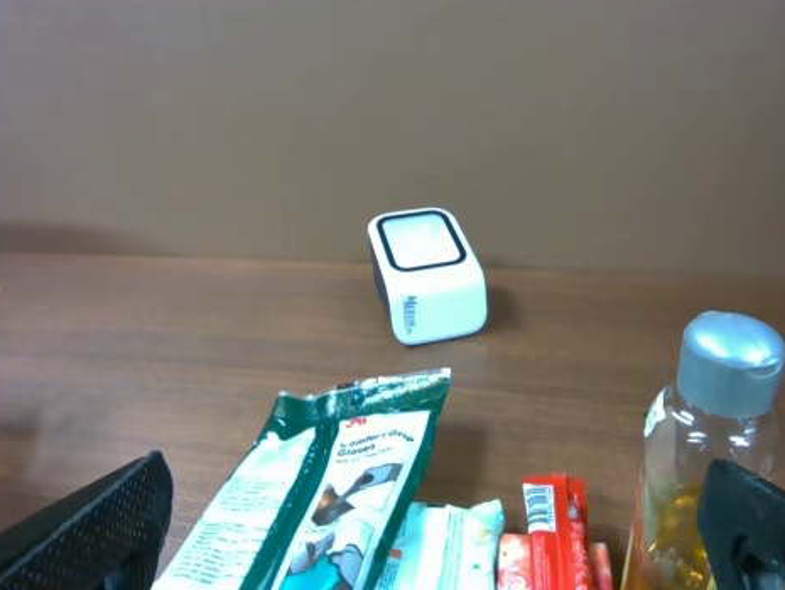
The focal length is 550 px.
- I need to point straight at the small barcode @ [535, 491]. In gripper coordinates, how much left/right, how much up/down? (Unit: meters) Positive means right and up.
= [0.053, -0.149]
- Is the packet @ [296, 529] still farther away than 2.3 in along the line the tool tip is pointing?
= Yep
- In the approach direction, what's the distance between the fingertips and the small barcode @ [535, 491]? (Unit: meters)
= 0.147
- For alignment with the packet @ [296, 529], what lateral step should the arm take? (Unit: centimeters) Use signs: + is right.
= -7.6
